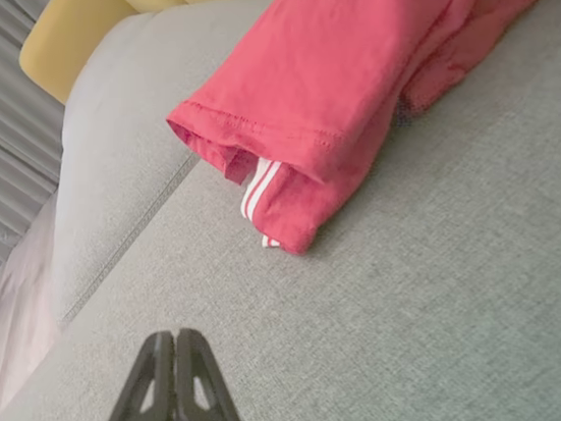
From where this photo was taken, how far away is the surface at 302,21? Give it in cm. The surface at 302,21 sits about 26.5 cm away.
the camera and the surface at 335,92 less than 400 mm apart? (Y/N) Y
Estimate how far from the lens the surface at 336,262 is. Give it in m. Close to 0.222 m.
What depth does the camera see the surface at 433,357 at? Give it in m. Depth: 0.169 m.
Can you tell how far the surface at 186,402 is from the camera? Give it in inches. 3.0 in or so.
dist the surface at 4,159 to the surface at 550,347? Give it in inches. My estimate is 153.5 in.
